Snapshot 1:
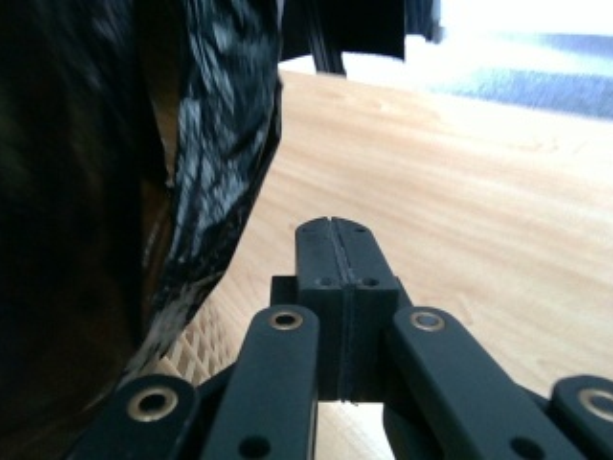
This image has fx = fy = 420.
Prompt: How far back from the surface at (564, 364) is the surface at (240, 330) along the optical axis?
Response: 62 mm

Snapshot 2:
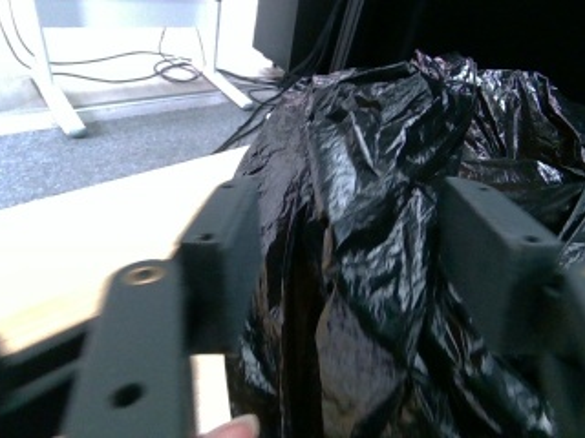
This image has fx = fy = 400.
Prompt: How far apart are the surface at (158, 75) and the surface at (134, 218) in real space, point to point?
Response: 1744 mm

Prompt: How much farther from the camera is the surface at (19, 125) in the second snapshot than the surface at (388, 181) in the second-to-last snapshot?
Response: 1154 mm

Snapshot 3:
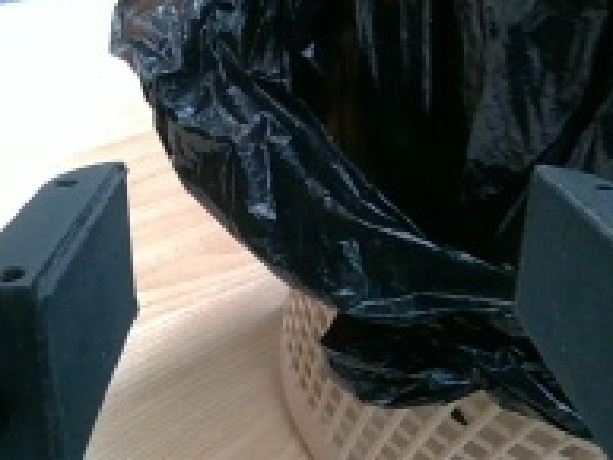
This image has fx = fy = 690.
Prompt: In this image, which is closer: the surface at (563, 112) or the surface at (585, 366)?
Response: The surface at (585, 366)

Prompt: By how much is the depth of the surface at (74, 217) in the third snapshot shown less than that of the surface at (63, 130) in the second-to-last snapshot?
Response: 1410 mm

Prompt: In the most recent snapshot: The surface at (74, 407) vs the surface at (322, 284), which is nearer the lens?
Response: The surface at (74, 407)

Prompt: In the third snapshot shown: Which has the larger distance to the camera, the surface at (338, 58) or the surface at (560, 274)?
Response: The surface at (338, 58)

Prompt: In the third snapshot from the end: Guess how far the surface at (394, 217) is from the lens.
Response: 315 mm

